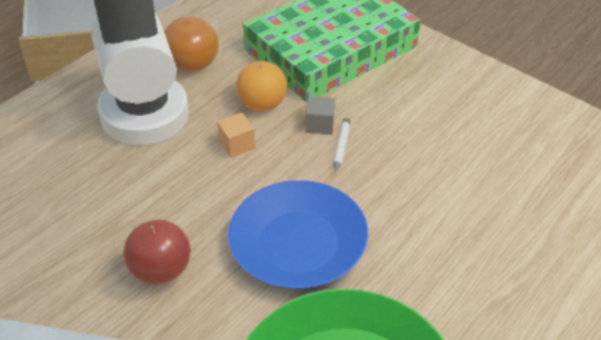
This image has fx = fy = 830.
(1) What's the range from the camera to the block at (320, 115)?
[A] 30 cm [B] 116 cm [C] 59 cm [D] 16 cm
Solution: B
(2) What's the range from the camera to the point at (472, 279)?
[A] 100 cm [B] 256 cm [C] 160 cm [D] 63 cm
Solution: A
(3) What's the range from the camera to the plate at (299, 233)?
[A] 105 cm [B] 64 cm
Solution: A
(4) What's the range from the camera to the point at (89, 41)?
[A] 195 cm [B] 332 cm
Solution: A
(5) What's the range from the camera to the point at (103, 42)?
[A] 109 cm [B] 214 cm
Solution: A
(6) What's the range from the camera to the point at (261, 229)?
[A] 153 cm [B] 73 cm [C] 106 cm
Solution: C
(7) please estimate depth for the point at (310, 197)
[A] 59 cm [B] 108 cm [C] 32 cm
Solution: B
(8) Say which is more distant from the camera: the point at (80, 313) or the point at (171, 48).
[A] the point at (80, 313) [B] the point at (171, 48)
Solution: B
